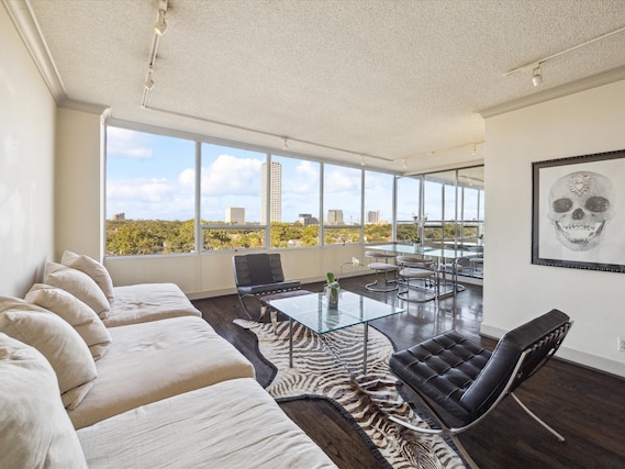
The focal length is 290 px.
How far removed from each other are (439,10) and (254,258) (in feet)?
11.9

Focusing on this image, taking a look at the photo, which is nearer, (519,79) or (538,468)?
(538,468)

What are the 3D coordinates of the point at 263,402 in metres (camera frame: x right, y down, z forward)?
(-0.23, 0.78, 1.37)

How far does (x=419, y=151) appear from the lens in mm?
5553

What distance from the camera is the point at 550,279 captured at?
2830 millimetres

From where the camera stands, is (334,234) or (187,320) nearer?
(187,320)

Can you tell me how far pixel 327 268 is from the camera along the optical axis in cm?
649

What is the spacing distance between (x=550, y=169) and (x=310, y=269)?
436cm

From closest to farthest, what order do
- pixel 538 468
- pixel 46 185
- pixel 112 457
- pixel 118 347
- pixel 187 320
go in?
pixel 112 457, pixel 538 468, pixel 118 347, pixel 187 320, pixel 46 185

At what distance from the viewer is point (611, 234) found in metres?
2.47

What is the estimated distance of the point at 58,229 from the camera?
349 cm

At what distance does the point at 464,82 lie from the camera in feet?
9.06

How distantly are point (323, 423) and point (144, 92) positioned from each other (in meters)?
3.59

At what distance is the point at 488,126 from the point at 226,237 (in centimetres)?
418

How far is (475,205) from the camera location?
6547mm

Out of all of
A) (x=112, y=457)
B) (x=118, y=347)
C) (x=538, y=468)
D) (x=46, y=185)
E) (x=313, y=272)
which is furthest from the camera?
(x=313, y=272)

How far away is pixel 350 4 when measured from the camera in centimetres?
187

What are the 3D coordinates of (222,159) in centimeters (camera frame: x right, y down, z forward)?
(-153, -127, 508)

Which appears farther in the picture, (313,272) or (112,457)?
(313,272)

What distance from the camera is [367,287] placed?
5683 mm

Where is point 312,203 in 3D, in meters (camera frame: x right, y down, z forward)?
(0.01, -0.65, 6.27)

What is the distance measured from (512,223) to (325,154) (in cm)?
375

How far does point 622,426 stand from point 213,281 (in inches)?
192
